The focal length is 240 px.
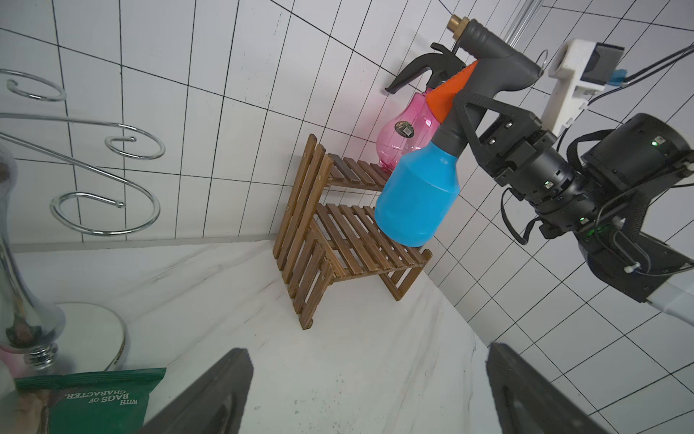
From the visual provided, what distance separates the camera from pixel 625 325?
0.52 meters

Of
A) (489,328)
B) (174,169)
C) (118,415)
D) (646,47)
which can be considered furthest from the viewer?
(489,328)

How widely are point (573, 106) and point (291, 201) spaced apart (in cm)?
45.2

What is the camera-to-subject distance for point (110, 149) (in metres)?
0.37

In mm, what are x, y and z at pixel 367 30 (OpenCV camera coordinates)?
(17, -346, 478)

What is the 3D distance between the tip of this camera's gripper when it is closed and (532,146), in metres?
0.23

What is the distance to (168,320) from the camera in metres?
0.38

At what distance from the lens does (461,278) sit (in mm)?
771

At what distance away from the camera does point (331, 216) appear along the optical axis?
565mm

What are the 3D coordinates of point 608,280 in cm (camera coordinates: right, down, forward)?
(25.5, 6.0, 24.8)

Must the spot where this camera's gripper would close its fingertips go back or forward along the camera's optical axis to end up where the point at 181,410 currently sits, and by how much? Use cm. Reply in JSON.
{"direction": "back", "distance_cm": 3.3}

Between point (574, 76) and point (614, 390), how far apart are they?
0.68 m

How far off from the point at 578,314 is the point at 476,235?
0.926 feet

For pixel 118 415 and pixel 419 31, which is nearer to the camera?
pixel 118 415

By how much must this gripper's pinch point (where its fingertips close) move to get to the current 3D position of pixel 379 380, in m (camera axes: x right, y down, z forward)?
(0.039, 0.243, 0.375)

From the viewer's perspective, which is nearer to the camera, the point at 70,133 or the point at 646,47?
the point at 70,133

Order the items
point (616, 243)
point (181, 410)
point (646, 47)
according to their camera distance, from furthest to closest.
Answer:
point (646, 47) > point (616, 243) > point (181, 410)

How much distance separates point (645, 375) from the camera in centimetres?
50.2

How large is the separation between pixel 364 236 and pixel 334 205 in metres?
0.11

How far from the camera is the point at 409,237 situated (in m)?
0.33

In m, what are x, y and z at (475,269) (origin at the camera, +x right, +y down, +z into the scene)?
(0.354, 0.145, 0.741)

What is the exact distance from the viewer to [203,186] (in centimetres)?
49.0

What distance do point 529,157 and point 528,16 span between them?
0.69 metres

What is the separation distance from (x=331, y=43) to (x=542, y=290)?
0.73m

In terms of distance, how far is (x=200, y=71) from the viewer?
1.250 feet

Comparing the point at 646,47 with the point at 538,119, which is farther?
the point at 646,47

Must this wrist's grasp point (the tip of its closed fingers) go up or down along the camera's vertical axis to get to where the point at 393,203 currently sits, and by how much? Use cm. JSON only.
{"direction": "up", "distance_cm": 6.9}
